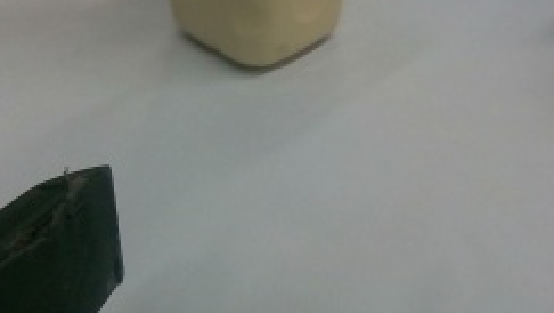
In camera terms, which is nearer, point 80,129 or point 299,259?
point 299,259

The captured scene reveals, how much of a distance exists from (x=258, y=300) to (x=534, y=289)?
4.21 inches

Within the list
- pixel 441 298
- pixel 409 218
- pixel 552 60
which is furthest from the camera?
pixel 552 60

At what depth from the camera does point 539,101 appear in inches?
10.63

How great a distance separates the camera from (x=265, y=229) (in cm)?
20.4

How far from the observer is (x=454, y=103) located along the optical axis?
0.266m

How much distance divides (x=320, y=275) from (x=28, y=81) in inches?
7.49

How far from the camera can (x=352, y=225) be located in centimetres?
20.6

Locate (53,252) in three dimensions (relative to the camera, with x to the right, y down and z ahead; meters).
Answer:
(-0.031, 0.014, 0.072)

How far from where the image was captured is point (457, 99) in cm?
26.9

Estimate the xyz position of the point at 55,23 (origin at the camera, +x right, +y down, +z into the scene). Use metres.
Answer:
(-0.135, -0.081, 0.316)

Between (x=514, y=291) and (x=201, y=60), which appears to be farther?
(x=201, y=60)

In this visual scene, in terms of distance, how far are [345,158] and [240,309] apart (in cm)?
9.0

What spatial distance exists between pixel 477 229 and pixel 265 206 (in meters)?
0.091

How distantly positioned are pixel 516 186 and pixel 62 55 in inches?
9.91

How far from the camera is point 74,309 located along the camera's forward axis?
0.251 ft

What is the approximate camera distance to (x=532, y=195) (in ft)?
0.718

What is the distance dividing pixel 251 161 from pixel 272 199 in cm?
2.5

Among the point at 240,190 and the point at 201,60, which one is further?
the point at 201,60

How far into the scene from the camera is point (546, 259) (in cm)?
19.4

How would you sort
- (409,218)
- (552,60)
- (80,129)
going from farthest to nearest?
1. (552,60)
2. (80,129)
3. (409,218)

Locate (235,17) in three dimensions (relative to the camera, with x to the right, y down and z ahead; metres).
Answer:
(-0.020, -0.071, 0.258)

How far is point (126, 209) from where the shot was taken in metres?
0.211
